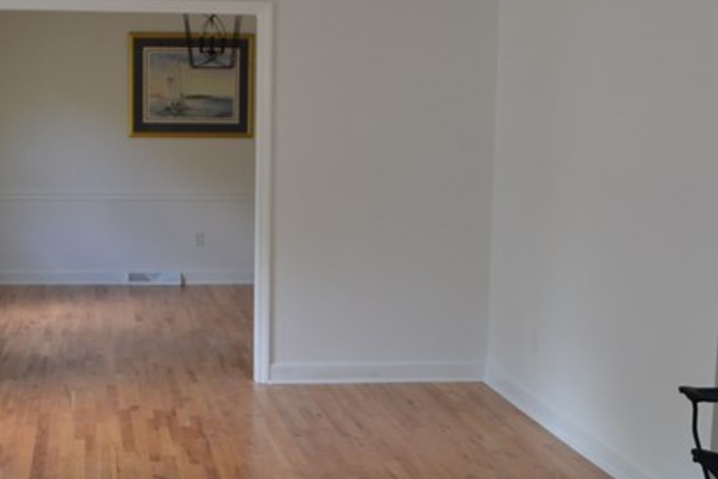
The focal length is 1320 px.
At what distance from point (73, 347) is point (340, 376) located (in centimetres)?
189

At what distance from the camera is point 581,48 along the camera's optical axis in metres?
5.98

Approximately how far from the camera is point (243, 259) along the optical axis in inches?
430

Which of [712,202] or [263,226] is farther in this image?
[263,226]

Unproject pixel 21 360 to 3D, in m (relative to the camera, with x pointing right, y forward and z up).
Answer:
(-2.00, 7.63, -0.72)

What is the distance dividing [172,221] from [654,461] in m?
6.32

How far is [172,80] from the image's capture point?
10.7m

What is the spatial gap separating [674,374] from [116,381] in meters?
3.30

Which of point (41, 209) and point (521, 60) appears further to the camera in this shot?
point (41, 209)

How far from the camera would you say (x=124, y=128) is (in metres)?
10.6

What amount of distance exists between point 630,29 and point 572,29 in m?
0.66

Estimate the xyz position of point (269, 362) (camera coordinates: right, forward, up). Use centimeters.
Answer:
(-49, 713, -67)

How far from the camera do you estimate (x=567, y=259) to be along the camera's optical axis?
6.15 m

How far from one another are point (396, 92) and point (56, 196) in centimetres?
442

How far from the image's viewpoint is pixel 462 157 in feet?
23.6

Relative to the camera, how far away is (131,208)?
10.7m

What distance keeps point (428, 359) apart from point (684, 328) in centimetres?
250

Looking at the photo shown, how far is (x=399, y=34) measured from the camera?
7.06 m

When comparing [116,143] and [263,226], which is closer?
[263,226]

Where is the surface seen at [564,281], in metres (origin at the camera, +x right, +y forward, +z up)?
(0.94, 6.19, -0.20)

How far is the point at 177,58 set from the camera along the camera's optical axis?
10.7 m

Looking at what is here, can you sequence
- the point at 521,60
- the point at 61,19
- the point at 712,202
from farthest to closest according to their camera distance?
the point at 61,19
the point at 521,60
the point at 712,202

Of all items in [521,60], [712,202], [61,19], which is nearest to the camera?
[712,202]
